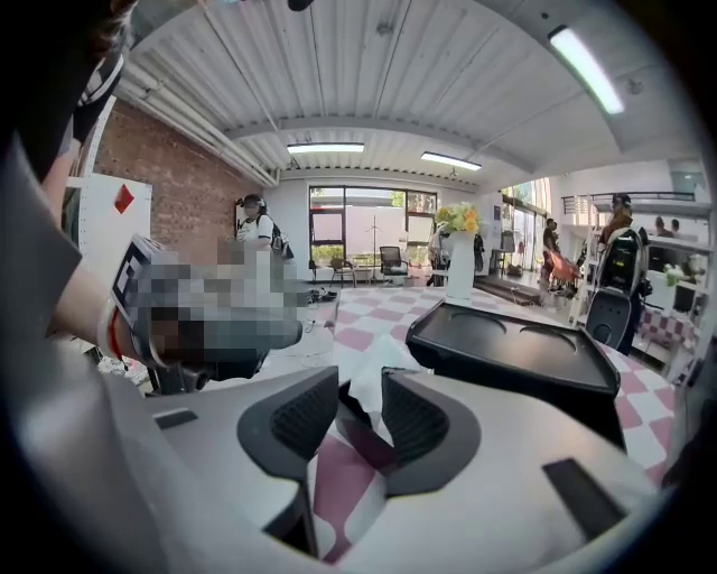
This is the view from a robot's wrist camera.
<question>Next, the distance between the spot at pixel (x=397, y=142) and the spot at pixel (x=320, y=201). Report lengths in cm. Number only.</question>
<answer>234.8</answer>
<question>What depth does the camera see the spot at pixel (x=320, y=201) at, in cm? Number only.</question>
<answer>414.1</answer>
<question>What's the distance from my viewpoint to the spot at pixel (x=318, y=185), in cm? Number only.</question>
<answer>398.8</answer>
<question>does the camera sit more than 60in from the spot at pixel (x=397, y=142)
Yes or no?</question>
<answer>Yes.</answer>
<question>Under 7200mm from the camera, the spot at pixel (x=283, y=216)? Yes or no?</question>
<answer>Yes.</answer>
